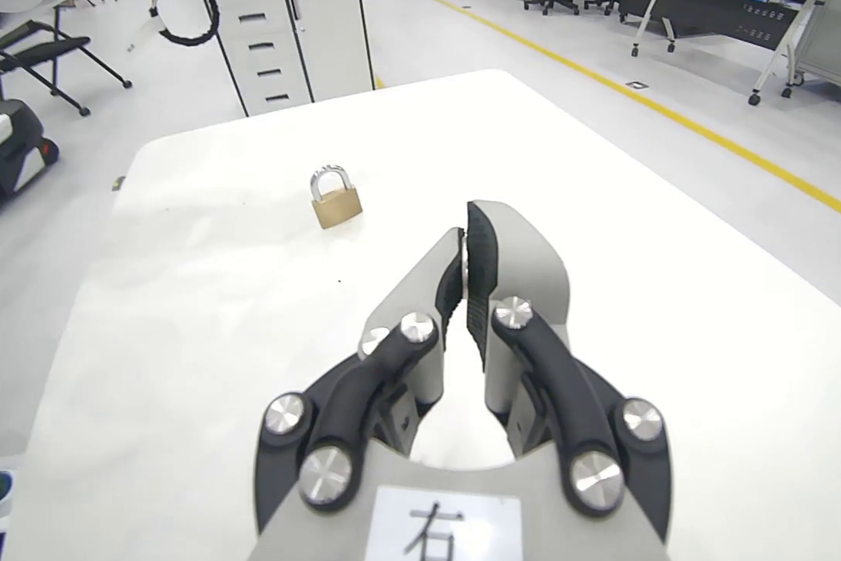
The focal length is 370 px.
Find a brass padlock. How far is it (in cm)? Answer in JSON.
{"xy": [336, 207], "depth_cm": 36.0}
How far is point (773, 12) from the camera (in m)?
1.955
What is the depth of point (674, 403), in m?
0.218
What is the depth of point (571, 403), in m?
0.067
